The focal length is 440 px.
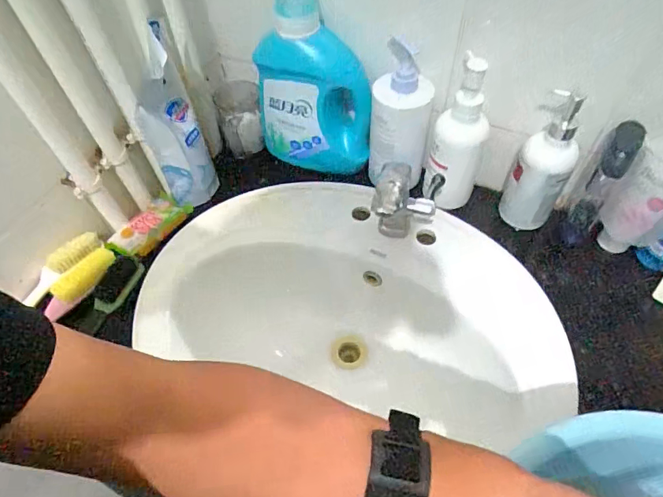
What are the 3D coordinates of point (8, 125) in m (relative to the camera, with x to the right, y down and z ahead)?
(-0.376, -0.143, 0.510)

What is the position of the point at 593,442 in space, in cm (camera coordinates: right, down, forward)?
(21.8, 16.2, 36.5)

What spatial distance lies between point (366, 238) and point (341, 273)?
61 millimetres

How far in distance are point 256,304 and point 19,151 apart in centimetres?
35.8

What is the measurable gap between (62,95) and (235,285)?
328 mm

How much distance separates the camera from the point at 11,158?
544mm

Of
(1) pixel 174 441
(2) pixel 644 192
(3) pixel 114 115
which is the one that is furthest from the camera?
(3) pixel 114 115

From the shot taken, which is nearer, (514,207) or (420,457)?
(420,457)

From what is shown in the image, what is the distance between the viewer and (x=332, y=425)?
0.271 m

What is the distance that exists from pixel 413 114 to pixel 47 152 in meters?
0.473

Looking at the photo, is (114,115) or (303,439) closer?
(303,439)

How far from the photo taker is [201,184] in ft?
2.236

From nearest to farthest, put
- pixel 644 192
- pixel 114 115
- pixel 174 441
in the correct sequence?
pixel 174 441
pixel 644 192
pixel 114 115

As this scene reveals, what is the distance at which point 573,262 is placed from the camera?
0.627 meters

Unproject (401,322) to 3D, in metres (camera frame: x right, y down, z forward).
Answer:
(0.104, 0.110, 0.647)

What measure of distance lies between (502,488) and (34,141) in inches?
23.67

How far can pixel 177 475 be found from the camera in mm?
261

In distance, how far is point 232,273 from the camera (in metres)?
0.637

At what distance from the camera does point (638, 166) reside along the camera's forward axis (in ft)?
1.694

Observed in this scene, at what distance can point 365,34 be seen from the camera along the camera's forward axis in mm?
650

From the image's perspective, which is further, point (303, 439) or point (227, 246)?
point (227, 246)

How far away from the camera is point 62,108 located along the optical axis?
550 mm

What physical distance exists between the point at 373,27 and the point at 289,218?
305mm
